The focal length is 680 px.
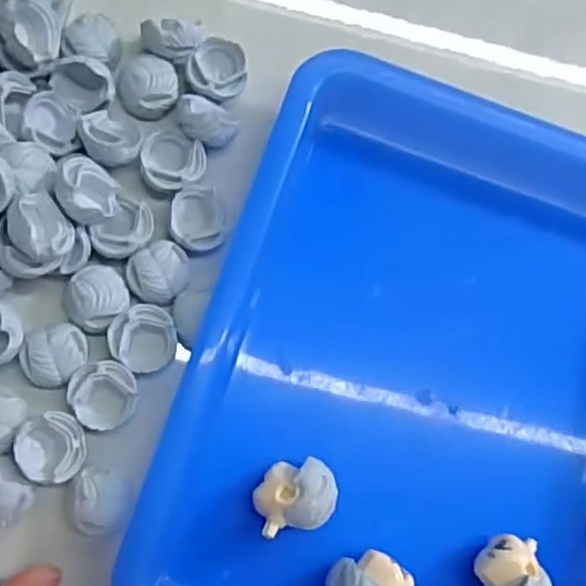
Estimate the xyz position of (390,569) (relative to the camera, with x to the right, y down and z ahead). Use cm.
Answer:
(3.1, 9.3, 22.9)

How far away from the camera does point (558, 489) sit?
0.26 meters

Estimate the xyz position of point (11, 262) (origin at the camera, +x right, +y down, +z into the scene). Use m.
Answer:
(-0.096, -0.010, 0.223)

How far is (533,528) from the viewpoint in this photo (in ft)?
0.83

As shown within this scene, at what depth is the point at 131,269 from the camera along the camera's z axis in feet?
0.81

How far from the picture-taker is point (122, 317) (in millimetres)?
237

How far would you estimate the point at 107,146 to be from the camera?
0.802 feet

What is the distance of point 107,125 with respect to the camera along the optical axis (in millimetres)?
257

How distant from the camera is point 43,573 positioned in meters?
0.22

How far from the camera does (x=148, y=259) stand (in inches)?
9.63

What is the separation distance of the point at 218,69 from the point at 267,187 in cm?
6.1

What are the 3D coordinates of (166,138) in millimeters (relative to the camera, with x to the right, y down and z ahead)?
(-50, -59, 260)

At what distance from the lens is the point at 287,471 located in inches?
9.10
